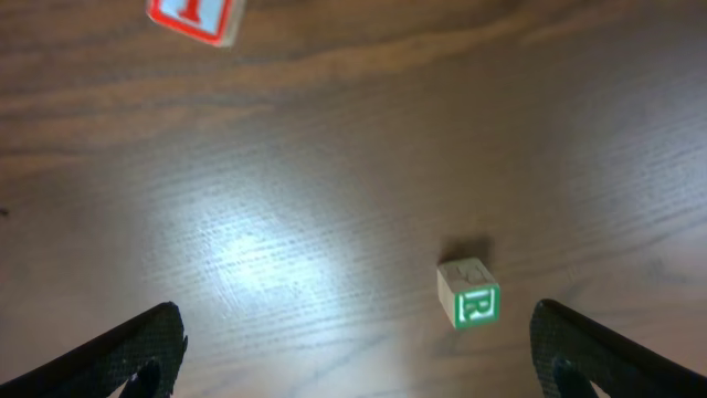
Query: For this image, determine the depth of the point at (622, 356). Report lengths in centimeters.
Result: 6.2cm.
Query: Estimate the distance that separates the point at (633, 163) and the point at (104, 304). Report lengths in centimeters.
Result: 35.8cm.
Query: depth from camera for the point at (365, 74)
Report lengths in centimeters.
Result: 19.3cm.
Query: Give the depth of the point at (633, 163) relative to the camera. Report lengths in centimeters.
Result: 23.5cm.
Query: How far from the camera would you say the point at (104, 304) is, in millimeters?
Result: 229mm.
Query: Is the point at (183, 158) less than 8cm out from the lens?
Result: No.
